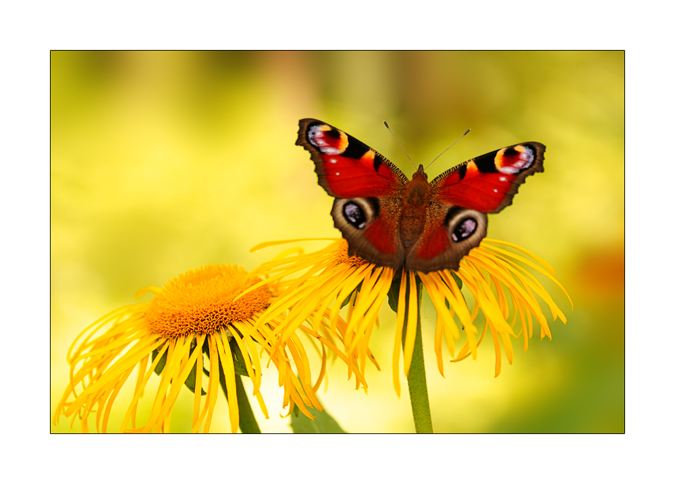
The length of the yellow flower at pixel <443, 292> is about 70 mm.
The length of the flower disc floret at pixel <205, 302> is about 29 mm.
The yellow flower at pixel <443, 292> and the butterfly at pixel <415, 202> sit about 22 mm from each other.
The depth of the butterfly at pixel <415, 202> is 148 mm.
